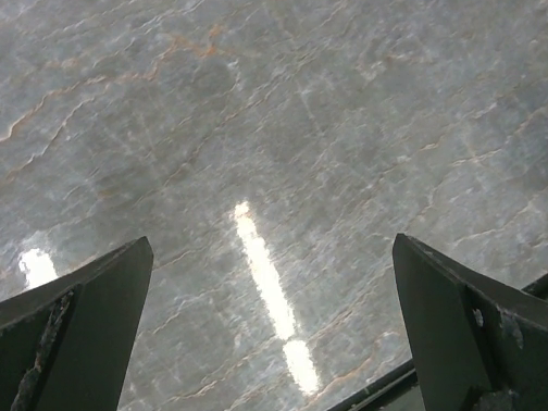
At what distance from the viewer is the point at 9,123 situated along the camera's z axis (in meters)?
0.273

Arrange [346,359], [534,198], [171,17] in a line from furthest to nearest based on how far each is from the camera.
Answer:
[534,198] > [346,359] > [171,17]

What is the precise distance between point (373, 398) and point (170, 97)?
293 millimetres

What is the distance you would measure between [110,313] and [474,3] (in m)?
0.447

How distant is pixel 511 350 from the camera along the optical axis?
0.247ft

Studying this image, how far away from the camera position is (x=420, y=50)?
387mm

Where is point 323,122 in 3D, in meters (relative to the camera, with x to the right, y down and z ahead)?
(0.041, -0.069, 0.350)

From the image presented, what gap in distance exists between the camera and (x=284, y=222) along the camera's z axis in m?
0.335

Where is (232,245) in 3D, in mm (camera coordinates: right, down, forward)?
(-31, 30, 320)

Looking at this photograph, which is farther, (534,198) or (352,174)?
(534,198)

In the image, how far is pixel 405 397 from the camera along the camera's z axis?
0.368 metres

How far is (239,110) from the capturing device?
0.326m

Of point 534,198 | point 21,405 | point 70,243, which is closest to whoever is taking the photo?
point 21,405

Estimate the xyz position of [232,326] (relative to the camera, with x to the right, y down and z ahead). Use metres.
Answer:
(-0.031, 0.090, 0.318)

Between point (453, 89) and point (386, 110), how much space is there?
0.081 meters

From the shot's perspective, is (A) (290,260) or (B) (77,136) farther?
(A) (290,260)

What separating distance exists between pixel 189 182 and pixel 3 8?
166 millimetres

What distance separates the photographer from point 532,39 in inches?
17.22

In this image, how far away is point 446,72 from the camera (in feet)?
1.300

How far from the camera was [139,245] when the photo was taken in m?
0.140

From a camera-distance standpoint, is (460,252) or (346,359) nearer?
(346,359)

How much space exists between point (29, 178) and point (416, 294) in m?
0.255
